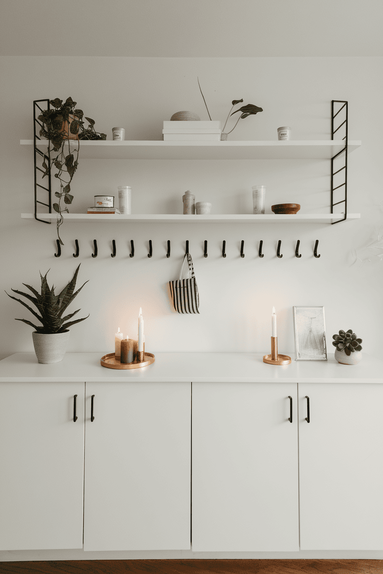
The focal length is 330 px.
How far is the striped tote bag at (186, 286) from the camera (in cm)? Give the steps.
Edges: (186, 253), (198, 313)
Physical size ≈ 36.3 cm
Size in pixels = sqrt((198 - 186)^2 + (313 - 253)^2) = 61 px
Depth = focal length * physical size / size in pixels = 330 * 36.3 / 61 = 196.4 cm
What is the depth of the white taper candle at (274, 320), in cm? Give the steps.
Edges: (274, 307), (274, 337)
Physical size ≈ 16.4 cm
Size in pixels = 337 - 307 = 30 px
Depth = focal length * physical size / size in pixels = 330 * 16.4 / 30 = 180.4 cm
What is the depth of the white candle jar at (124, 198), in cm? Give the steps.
Edges: (124, 185), (125, 214)
Physical size ≈ 15.9 cm
Size in pixels = sqrt((125 - 124)^2 + (214 - 185)^2) = 29 px
Depth = focal length * physical size / size in pixels = 330 * 15.9 / 29 = 180.9 cm
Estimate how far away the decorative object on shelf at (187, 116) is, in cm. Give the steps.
Edges: (170, 117), (200, 117)
Physical size ≈ 15.6 cm
Size in pixels = 200 - 170 = 30 px
Depth = focal length * physical size / size in pixels = 330 * 15.6 / 30 = 171.6 cm
